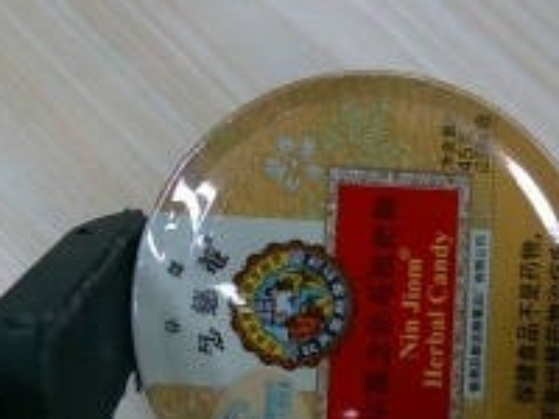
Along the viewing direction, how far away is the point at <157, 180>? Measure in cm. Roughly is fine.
16

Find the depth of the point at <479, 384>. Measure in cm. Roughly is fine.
8

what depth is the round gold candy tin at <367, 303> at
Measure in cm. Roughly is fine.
8

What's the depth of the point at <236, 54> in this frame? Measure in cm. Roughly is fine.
17

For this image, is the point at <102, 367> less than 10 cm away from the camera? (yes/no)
Yes.

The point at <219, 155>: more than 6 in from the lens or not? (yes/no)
No.

